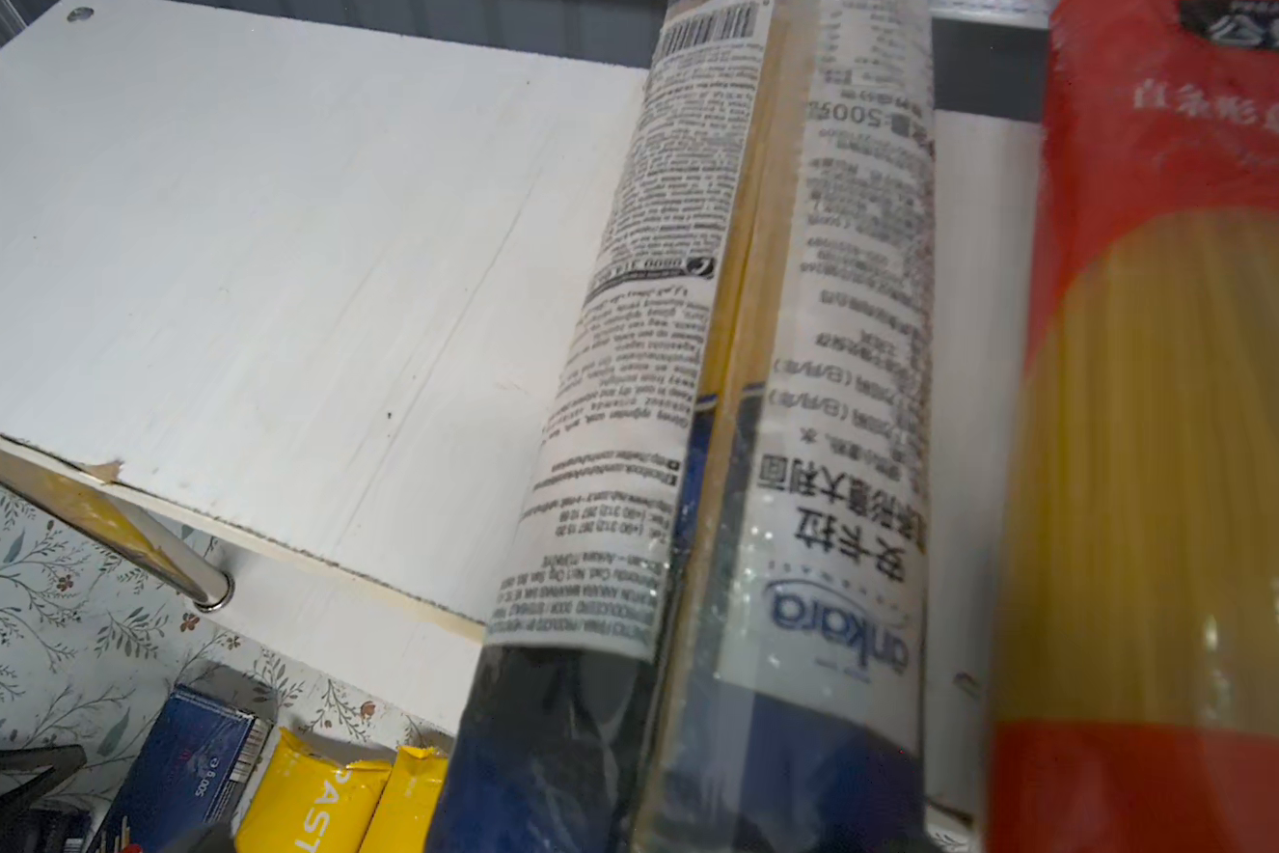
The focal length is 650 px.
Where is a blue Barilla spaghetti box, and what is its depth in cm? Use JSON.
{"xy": [205, 741], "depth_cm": 45.1}
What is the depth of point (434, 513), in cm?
15.8
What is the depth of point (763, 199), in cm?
15.5
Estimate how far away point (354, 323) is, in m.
0.19
